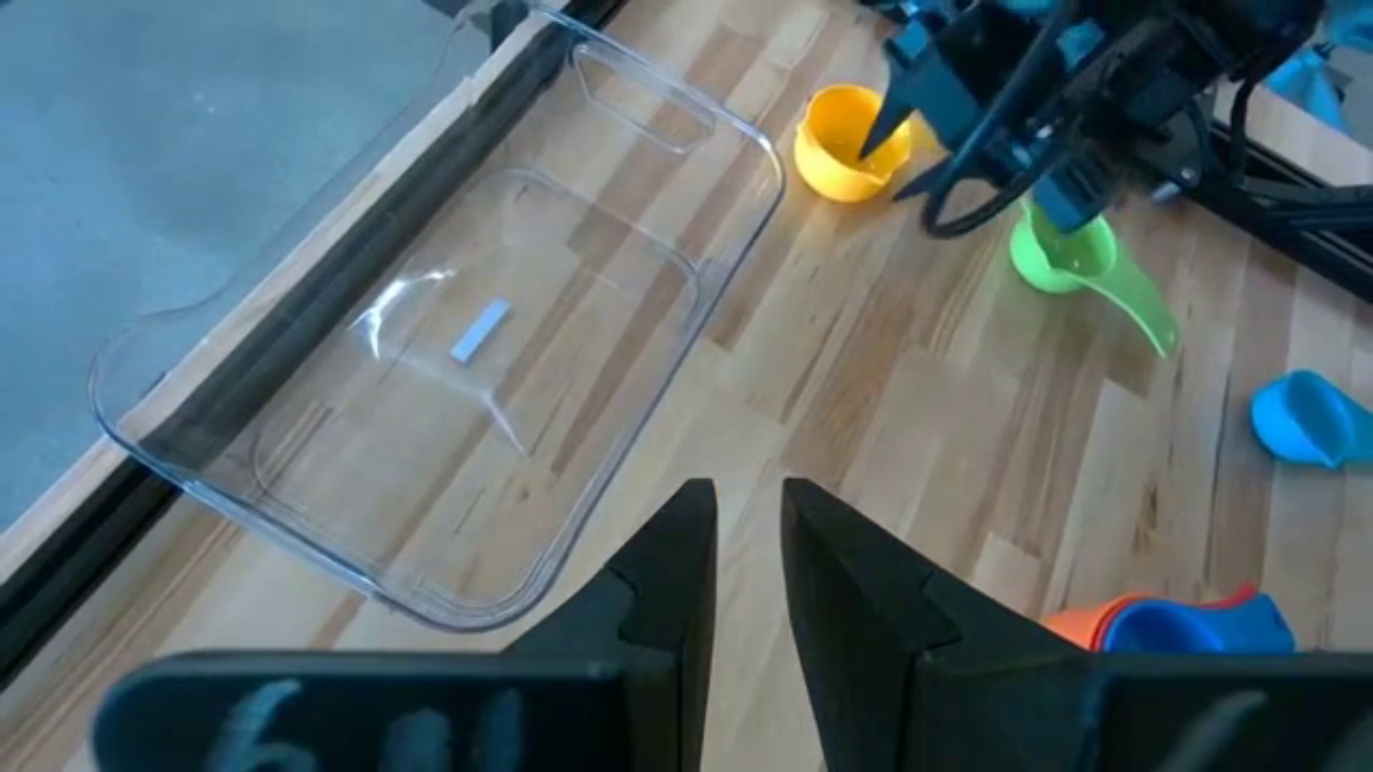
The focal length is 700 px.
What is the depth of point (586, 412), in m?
0.368
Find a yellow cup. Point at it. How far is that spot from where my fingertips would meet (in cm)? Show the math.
Where the fingertips would meet: pixel (755, 514), depth ≈ 11.0 cm
Yellow cup: pixel (846, 179), depth ≈ 43.4 cm
Forward = object depth - fingertip depth = 43.4 - 11.0 = 32.4 cm
Right of the fingertips ≈ 8.7 cm
Down from the fingertips ≈ -15.3 cm
Straight-line distance = √(forward² + right² + down²) = √(32.4² + 8.7² + (-15.3)²) = 36.9 cm
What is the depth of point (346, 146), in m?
1.313
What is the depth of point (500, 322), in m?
0.376
